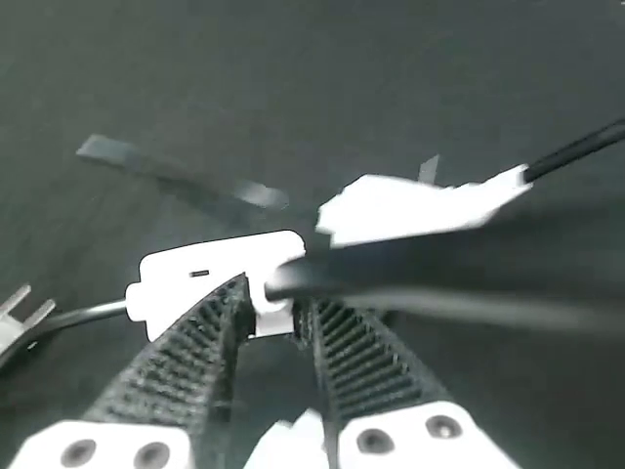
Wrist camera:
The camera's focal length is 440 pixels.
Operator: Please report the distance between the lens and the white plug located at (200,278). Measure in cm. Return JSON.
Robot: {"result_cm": 13.8}
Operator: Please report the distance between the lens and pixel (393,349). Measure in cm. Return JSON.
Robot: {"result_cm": 9.7}
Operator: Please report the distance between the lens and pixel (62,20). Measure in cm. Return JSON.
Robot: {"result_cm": 26.3}
